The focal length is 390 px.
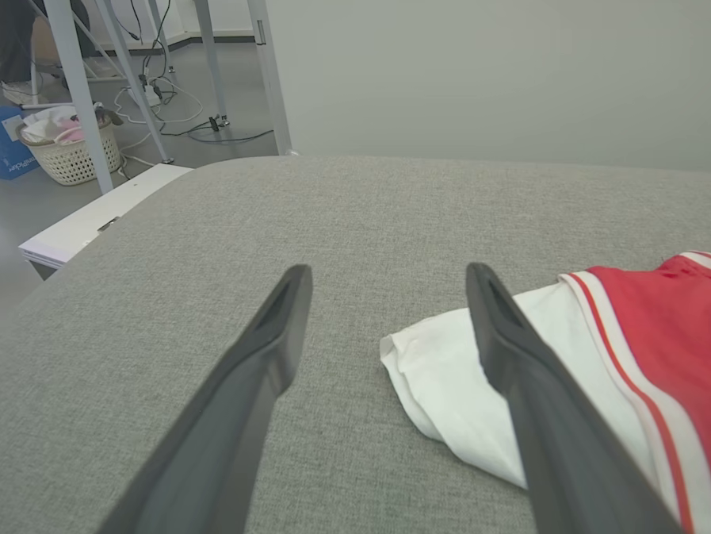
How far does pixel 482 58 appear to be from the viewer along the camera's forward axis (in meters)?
0.522

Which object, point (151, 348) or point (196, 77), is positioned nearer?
point (151, 348)

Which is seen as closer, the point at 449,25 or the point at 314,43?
the point at 449,25

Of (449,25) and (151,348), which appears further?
(449,25)

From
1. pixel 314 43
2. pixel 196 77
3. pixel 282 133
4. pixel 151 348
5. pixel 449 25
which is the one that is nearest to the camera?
pixel 151 348

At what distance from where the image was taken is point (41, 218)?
1109mm

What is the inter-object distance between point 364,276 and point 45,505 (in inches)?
7.55

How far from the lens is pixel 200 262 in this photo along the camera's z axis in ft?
0.947

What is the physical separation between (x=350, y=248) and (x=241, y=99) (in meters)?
1.765

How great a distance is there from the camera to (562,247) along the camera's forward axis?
25.8cm

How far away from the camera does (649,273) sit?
8.90 inches

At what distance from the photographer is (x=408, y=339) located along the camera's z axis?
0.199 meters

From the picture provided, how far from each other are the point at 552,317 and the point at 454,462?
9.6 centimetres

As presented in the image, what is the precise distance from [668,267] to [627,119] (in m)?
0.417

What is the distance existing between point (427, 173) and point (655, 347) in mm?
239

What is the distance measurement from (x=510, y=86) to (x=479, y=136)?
0.086 metres

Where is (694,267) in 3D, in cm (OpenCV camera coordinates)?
(20.5, 0.0, 21.9)

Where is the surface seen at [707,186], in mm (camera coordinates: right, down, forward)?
(315, -71, 320)

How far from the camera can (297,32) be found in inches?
22.37

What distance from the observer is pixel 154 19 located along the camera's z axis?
2035mm

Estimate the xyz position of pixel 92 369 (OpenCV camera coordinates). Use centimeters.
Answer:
(-14.9, 5.8, 22.5)

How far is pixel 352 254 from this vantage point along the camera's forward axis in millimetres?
273

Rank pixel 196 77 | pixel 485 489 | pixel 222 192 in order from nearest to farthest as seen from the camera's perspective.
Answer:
pixel 485 489 < pixel 222 192 < pixel 196 77
